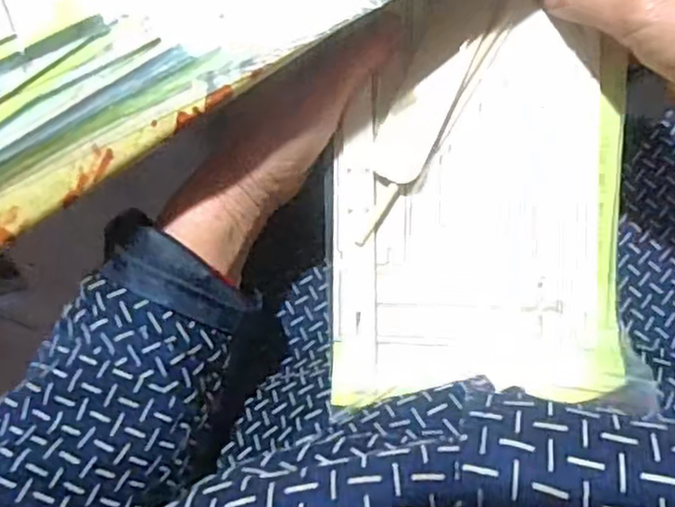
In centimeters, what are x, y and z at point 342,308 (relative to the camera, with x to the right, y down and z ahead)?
(0.2, 2.7, 35.9)

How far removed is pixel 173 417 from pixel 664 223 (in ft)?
0.990

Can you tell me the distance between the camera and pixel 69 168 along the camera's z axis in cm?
27.3

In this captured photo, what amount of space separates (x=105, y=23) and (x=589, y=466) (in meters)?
0.215

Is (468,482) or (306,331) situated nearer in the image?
(468,482)

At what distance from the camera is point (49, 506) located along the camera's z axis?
0.305 metres

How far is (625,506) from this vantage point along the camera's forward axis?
7.05 inches

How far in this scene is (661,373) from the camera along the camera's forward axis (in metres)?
0.361

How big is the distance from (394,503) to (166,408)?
159mm

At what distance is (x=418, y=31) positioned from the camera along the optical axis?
33.4 cm

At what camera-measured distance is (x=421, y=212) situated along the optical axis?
352 millimetres

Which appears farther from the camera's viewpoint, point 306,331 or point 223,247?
point 306,331

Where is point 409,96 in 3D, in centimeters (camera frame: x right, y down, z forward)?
(3.6, -7.8, 33.7)

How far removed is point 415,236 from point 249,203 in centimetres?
8.5

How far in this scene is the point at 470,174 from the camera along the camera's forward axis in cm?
34.8

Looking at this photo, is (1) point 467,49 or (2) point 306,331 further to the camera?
(2) point 306,331

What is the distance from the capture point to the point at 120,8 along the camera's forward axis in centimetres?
25.0

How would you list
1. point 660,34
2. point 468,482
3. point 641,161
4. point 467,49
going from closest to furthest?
point 468,482 → point 660,34 → point 467,49 → point 641,161

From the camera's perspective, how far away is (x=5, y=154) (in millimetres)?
269

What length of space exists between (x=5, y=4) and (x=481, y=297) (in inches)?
9.83

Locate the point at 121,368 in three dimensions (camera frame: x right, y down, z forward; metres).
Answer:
(-0.096, 0.050, 0.314)

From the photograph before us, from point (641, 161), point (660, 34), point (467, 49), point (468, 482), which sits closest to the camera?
point (468, 482)

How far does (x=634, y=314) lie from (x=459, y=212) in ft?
0.458
